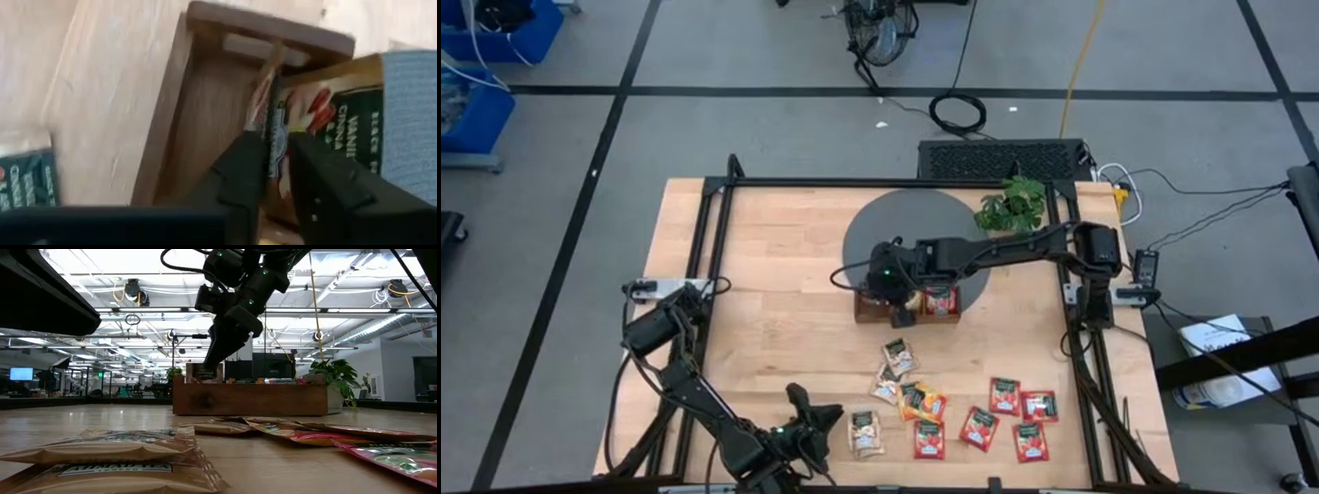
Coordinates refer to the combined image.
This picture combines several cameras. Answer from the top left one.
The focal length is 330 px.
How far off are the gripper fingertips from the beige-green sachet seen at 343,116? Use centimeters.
3.4 cm, roughly.
